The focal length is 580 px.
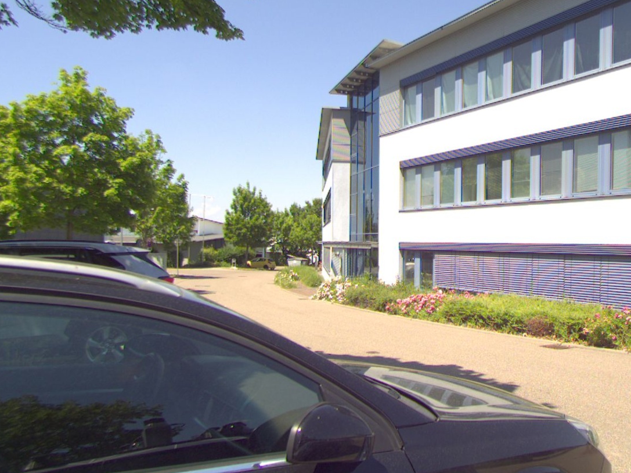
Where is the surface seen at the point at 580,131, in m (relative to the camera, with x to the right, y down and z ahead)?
(7.33, -2.81, 15.14)

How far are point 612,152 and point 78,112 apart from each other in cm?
1955

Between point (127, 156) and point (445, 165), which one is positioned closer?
point (445, 165)

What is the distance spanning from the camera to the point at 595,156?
589 inches

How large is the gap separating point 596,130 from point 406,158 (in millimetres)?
9157

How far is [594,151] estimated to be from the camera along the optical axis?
52.3 feet

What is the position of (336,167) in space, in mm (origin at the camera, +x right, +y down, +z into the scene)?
(1348, -3757, 32884)

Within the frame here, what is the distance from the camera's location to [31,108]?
22840 millimetres

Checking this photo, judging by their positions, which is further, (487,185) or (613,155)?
(487,185)

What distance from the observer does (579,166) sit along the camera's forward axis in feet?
51.7

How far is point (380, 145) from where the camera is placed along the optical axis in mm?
24835

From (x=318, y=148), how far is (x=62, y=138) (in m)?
24.4

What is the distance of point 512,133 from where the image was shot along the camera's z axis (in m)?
17.6

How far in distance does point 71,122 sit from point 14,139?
3270 mm

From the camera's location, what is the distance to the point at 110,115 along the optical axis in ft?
79.5

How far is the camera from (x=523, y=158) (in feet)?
57.2

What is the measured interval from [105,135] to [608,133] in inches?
725

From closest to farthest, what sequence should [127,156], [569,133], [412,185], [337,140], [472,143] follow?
[569,133] < [472,143] < [412,185] < [127,156] < [337,140]

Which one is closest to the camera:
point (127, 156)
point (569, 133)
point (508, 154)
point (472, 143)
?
point (569, 133)

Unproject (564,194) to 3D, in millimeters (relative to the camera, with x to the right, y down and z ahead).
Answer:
(7172, -1180, 15790)

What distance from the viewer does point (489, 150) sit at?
18.8 m

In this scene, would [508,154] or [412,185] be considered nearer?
[508,154]

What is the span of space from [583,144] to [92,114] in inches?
733
